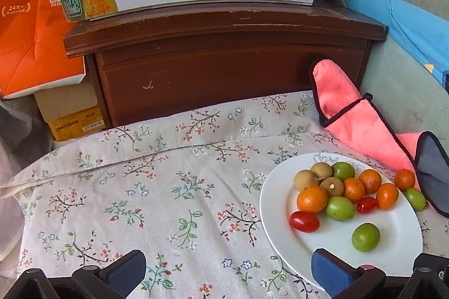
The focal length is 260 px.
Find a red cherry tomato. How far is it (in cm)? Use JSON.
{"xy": [304, 221], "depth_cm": 25.5}
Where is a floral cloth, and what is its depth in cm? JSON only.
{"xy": [173, 187], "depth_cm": 30.5}
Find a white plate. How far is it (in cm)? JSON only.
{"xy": [400, 244], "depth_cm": 25.2}
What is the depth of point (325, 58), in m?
0.362
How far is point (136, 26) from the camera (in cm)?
24.4
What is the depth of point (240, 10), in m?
0.268
